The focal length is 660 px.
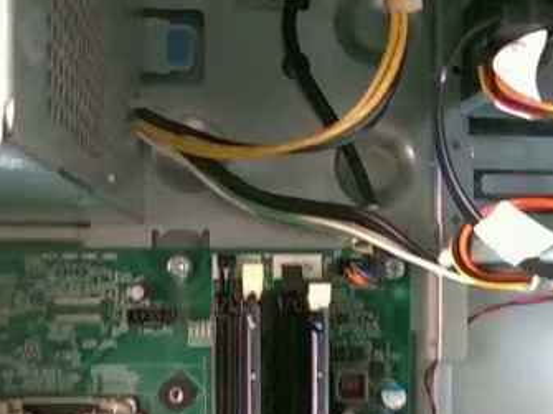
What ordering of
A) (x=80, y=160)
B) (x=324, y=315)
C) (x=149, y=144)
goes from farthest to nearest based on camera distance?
(x=149, y=144)
(x=324, y=315)
(x=80, y=160)

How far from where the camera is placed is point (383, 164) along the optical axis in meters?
0.243

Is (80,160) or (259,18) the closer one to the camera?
(80,160)

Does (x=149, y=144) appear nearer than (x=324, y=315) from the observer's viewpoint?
No

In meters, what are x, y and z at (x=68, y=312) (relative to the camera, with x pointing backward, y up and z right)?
(-0.215, -0.036, -0.070)

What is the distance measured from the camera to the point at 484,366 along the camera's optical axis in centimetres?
24.2

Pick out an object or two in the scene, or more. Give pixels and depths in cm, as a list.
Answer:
- socket [289, 391]: 20.6 cm

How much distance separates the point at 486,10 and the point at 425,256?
8.0cm

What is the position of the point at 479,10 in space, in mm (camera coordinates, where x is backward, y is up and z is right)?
(-224, 63, 65)

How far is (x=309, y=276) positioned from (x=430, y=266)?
0.130 ft

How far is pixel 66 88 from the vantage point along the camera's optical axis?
11.2cm

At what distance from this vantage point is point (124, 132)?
183 mm

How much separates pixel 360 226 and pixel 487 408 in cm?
8.7

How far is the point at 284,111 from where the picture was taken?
24.0cm

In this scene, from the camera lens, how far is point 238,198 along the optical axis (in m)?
0.217

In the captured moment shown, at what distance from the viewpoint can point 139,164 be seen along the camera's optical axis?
0.217 m

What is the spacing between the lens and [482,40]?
19.0 centimetres

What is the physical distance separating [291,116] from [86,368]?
0.114 meters
